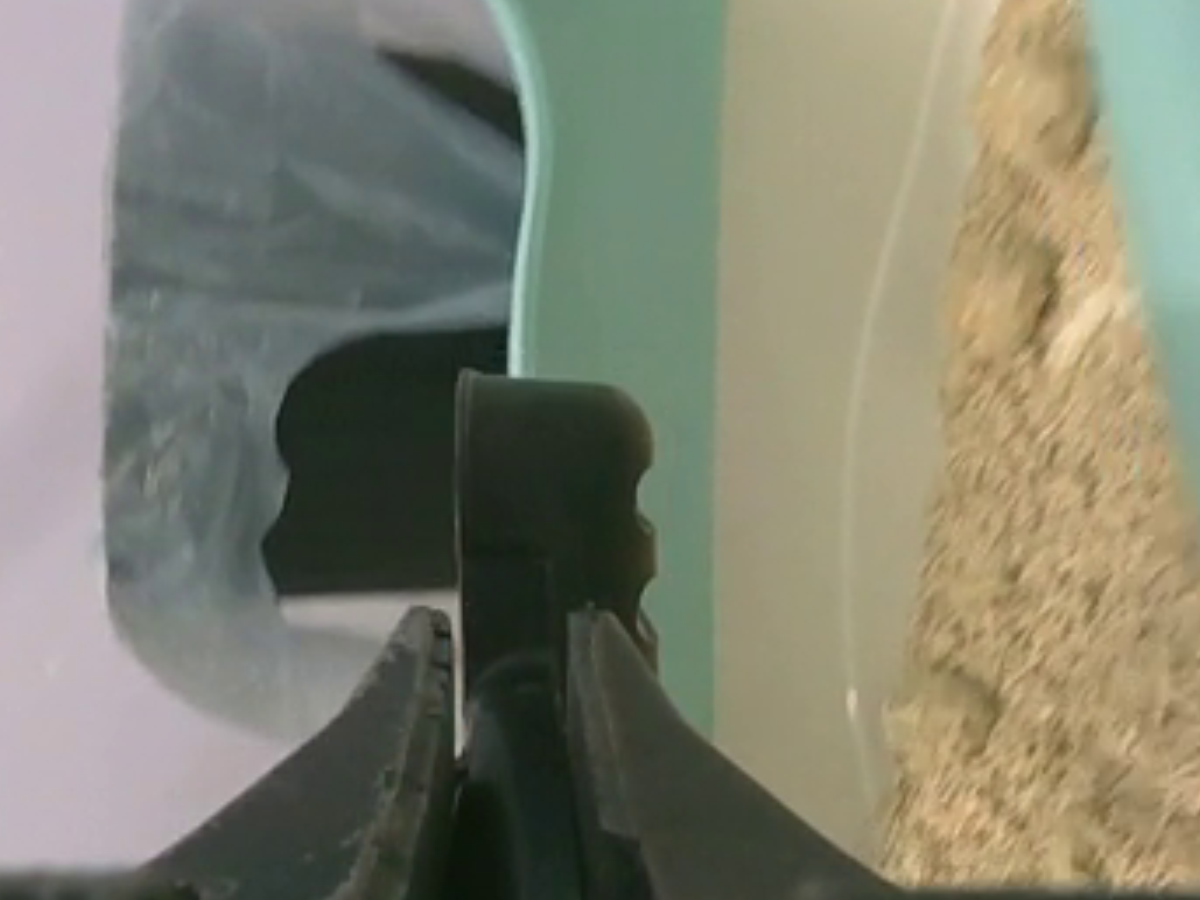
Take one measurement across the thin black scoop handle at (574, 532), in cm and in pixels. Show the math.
Physical size ≈ 2.5 cm
Opposite edges: (460, 532), (645, 532)
Size in pixels = 645 - 460 = 185 px
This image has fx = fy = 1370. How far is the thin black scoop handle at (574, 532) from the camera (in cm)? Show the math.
Depth = focal length · physical size / size in pixels = 1370 · 2.5 / 185 = 18.5 cm
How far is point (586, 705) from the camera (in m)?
0.113
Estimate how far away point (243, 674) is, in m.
0.451
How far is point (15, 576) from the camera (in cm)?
85.2
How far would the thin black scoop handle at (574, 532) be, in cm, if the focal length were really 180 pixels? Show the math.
Depth = focal length · physical size / size in pixels = 180 · 2.5 / 185 = 2.4 cm
